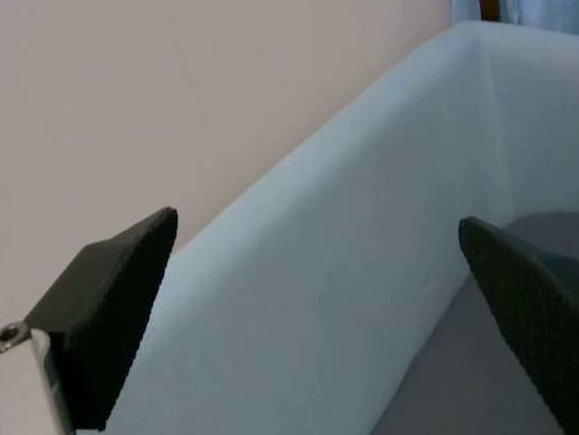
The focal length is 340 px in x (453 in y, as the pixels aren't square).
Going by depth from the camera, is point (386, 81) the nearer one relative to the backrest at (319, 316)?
nope

